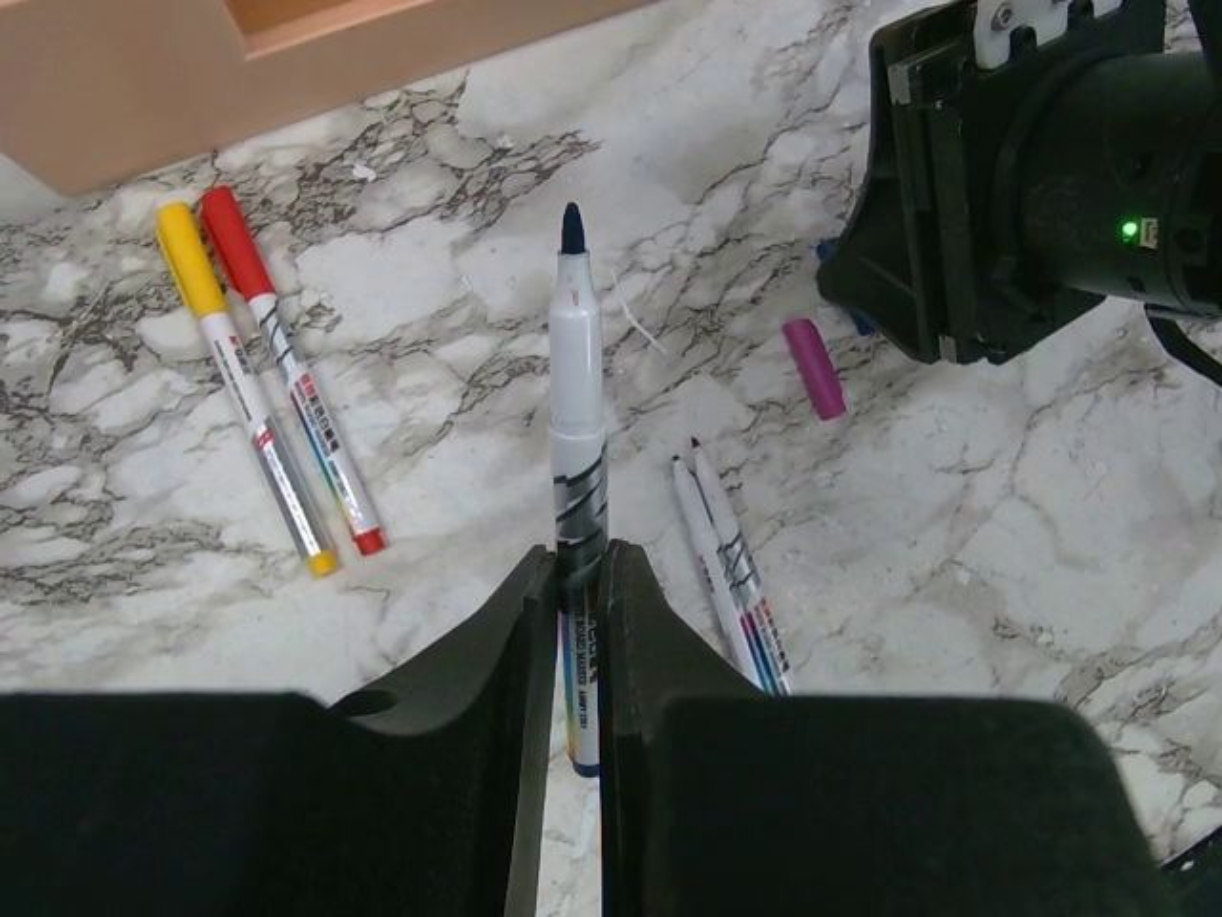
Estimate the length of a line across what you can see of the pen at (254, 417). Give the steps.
Actual size ~ 14.1 cm
Edge pixels: (166, 206), (321, 576)
Size in the image = sqrt((321 - 166)**2 + (576 - 206)**2) = 401 px
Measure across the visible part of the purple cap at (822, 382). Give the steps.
Actual size ~ 4.2 cm
Edge pixels: (796, 320), (837, 417)
Size in the image = sqrt((837 - 796)**2 + (417 - 320)**2) = 105 px
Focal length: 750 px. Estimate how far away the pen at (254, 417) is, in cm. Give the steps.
Depth = focal length * actual size / size in the image = 750 * 14.1 / 401 = 26.4 cm
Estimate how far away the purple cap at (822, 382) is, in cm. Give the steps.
Depth = focal length * actual size / size in the image = 750 * 4.2 / 105 = 30.0 cm
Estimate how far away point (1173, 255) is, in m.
0.162
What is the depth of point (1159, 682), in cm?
32.2
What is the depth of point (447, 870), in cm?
6.1
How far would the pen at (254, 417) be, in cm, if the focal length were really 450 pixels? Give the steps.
Depth = focal length * actual size / size in the image = 450 * 14.1 / 401 = 15.8 cm
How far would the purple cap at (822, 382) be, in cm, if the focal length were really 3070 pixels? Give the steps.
Depth = focal length * actual size / size in the image = 3070 * 4.2 / 105 = 122.8 cm
